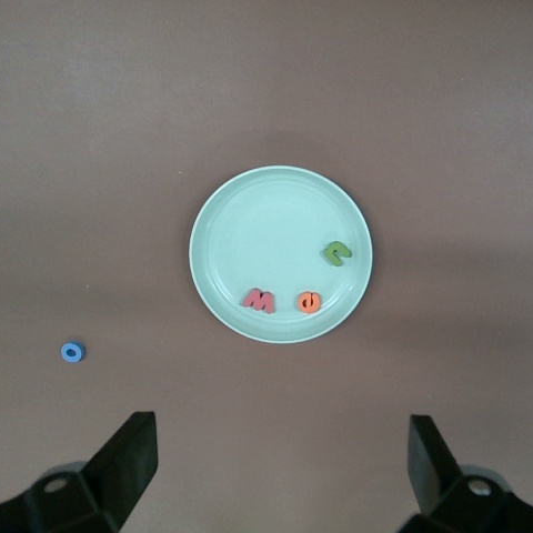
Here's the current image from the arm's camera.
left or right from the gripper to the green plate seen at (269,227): left
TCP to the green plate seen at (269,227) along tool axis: 32 cm
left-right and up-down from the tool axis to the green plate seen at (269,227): left: 4 cm, up: 7 cm
